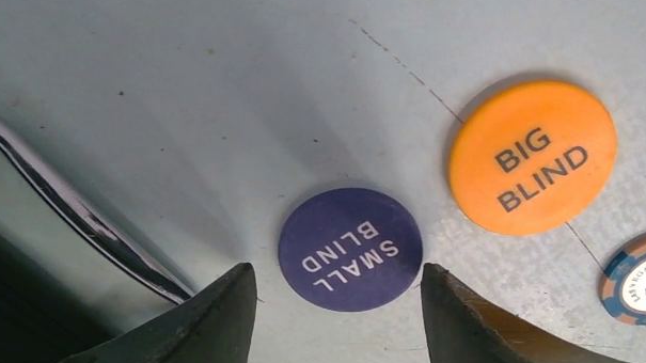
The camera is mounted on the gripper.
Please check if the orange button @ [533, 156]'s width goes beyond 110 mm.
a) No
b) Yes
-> a
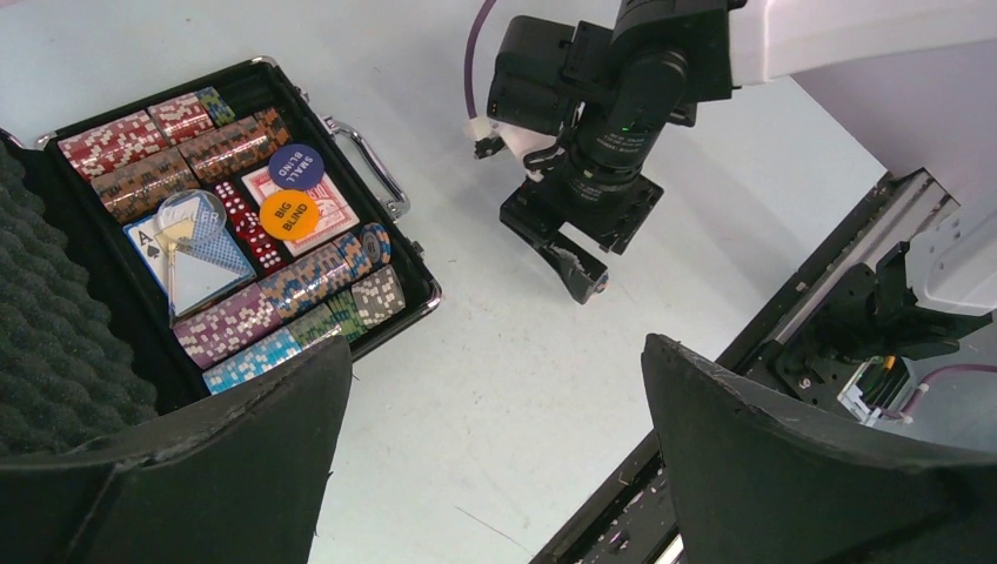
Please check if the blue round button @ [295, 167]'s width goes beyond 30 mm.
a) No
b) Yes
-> b
